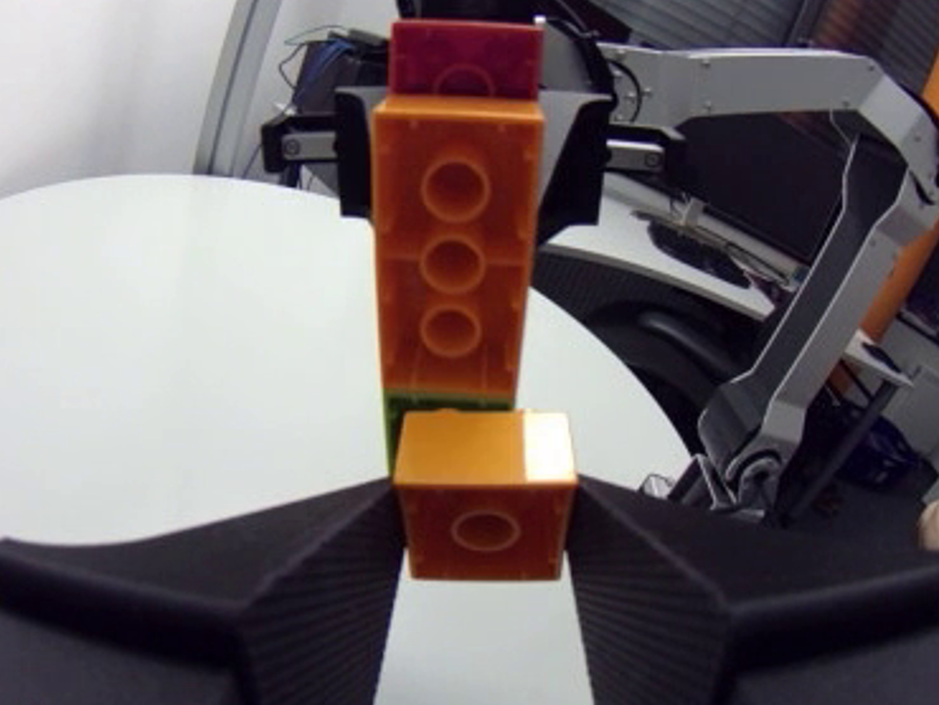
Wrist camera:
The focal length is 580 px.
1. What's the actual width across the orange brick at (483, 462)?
The orange brick at (483, 462) has a width of 2.8 cm.
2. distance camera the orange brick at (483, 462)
The orange brick at (483, 462) is at a depth of 9.5 cm.
